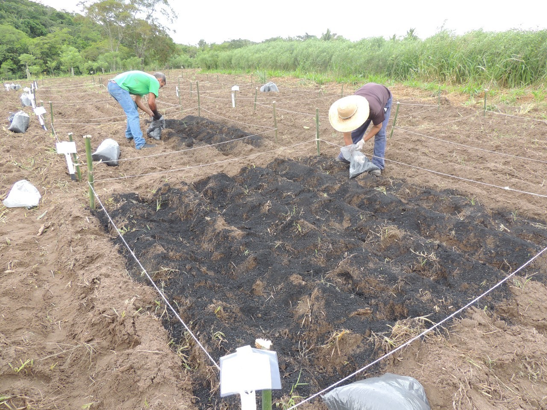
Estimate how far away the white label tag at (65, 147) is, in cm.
422.7
